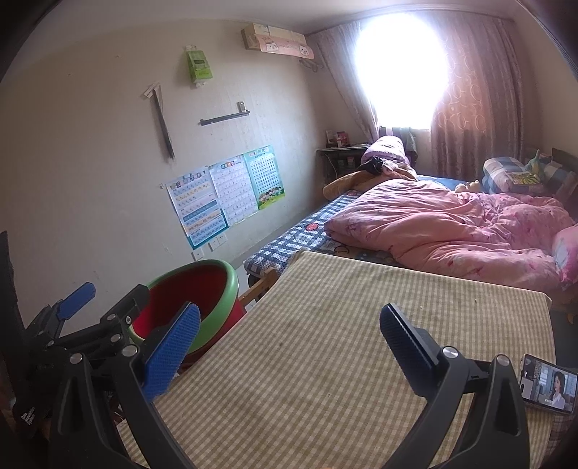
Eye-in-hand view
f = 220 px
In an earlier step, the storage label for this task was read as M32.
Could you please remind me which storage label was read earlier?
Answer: The storage label read earlier was M32.
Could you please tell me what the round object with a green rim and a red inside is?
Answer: A plastic tub
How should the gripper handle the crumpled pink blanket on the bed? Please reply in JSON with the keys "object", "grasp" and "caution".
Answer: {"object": "pink blanket", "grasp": "pinch a raised fold and lift slowly", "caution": "avoid catching the bedding underneath"}
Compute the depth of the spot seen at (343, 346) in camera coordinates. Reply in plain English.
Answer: The spot seen at (343, 346) appears at a camera distance of 0.9 feet.
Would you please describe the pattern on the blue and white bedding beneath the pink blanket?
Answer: It has a checked pattern in blue and white.
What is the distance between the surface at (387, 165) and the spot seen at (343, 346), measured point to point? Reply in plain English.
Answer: Straight-line distance, the surface at (387, 165) to the spot seen at (343, 346): 5.2 feet.
